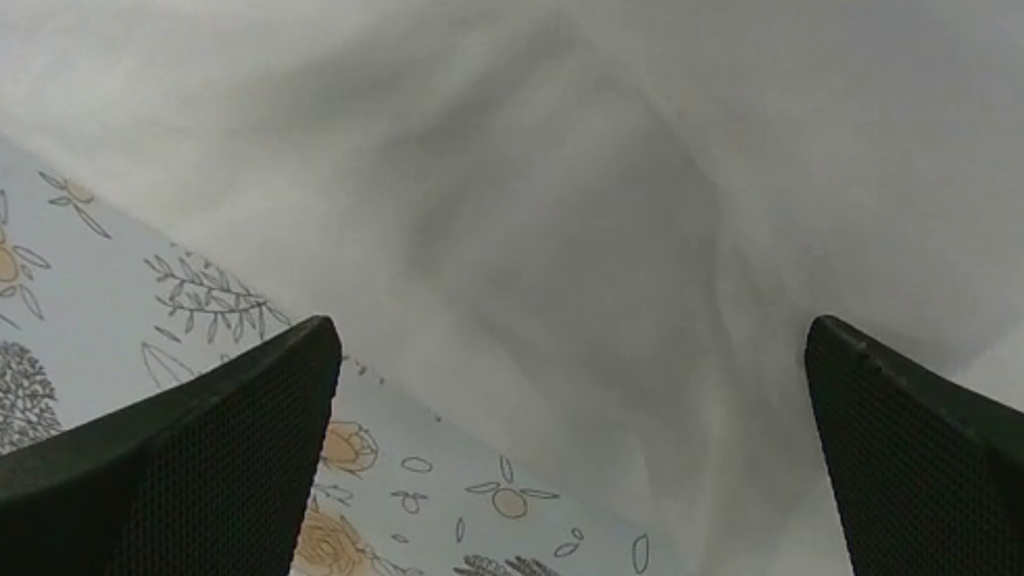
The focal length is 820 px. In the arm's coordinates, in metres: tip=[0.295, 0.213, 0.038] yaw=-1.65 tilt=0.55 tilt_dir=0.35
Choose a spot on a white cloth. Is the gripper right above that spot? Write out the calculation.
White cloth: at (630, 49)
Going straight down, the gripper lands at: (601, 279)
Gap right in the picture ≈ 0.005 m
Gap up in the picture ≈ 0.049 m
Picture right, in the arm's axes = (cos(yaw), sin(yaw)) = (cos(-1.65), sin(-1.65)) = (-0.079, -0.997)
Picture up, in the arm's axes = (-sin(yaw), cos(yaw)) = (0.997, -0.079)
Move = gap right × picture right + gap up × picture up = 0.005 × (-0.079, -0.997) + 0.049 × (0.997, -0.079) = (0.048, -0.009) m
Goal = tip + move = (0.295, 0.213) + (0.048, -0.009) = (0.343, 0.204) m
Length of the move = √(0.048² + (-0.009)²) = 0.049 m
Lined up (within 0.02 m)? 0.049 ≥ 0.02, so no
